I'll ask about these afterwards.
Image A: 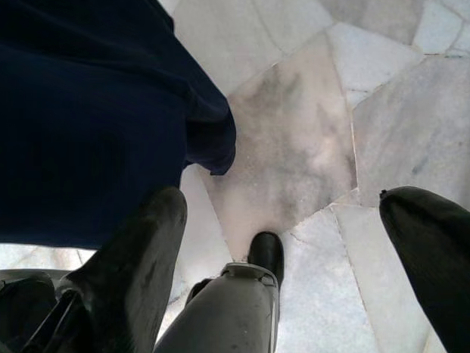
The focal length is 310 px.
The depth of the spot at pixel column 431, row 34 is 60 centimeters.
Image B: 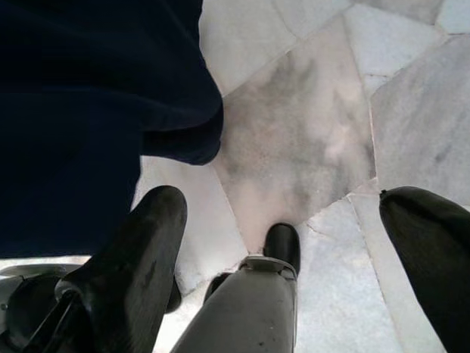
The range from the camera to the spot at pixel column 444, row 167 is 56 centimeters.
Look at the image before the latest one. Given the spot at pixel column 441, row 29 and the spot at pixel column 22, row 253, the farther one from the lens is the spot at pixel column 22, row 253.
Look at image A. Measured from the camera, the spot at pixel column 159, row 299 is 8 centimeters away.
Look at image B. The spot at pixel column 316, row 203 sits 60 centimeters from the camera.
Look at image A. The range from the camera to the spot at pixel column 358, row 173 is 60 centimeters.
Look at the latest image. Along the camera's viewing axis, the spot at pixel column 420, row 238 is 8 centimeters out.
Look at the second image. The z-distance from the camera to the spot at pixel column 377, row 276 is 58 centimeters.
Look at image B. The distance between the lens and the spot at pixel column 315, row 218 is 60 centimeters.
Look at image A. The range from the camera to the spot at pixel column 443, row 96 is 59 centimeters.
